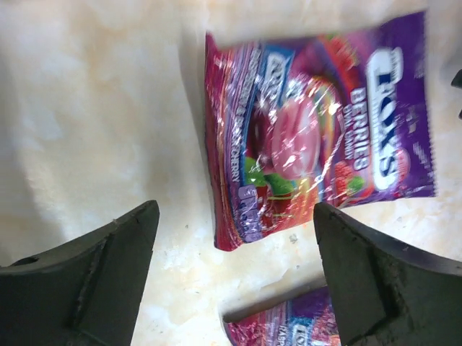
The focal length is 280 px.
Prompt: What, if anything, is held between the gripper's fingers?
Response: Nothing

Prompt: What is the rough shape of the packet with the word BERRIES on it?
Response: Roughly rectangular

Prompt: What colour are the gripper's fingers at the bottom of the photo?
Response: The gripper's fingers are black.

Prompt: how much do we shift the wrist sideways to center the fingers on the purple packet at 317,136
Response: 5.1 cm right

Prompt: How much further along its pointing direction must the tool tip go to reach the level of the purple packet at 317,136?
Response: 5.1 cm

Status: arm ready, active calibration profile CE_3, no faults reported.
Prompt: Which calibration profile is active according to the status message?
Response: CE_3

